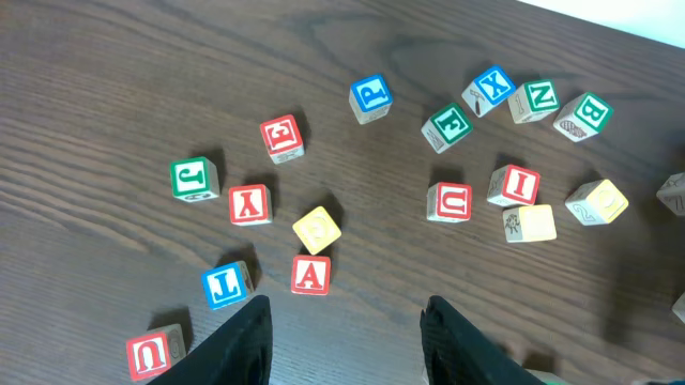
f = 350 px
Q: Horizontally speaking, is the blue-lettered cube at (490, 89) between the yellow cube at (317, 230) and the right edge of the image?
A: yes
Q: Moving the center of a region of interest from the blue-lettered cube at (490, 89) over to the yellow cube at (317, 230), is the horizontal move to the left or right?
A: left
